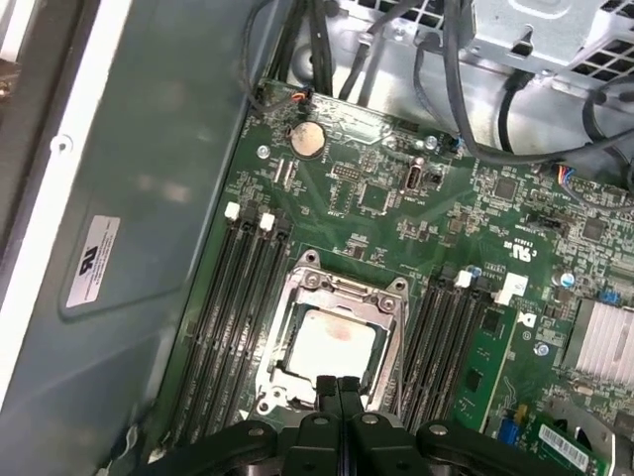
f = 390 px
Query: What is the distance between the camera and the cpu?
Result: 8.9 inches
